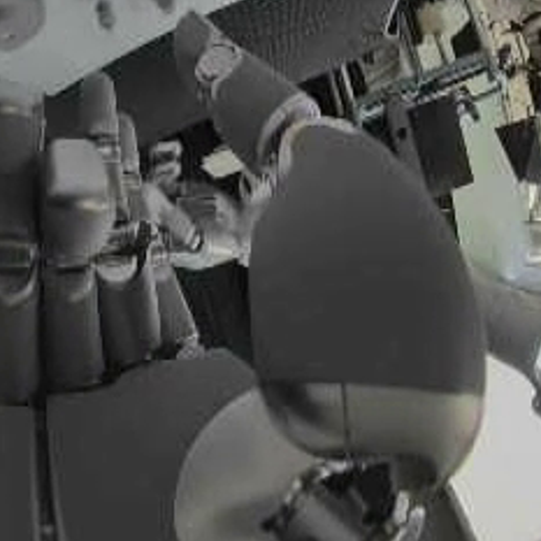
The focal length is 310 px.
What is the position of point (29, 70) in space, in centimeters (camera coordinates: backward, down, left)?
(-21.0, -14.5, 23.0)

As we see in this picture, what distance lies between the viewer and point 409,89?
1.11 m

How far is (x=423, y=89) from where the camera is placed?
3.764 ft

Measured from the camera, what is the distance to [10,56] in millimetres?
176

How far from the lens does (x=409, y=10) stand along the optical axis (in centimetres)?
107.1

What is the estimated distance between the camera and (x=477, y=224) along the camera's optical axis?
3.44 metres

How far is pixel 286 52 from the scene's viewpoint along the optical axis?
45.2cm

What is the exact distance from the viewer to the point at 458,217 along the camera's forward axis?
3530mm

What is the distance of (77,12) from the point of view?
17.5cm

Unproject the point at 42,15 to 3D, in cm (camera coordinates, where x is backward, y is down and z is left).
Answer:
(-14.5, -13.8, 15.7)

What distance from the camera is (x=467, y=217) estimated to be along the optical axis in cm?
347.6
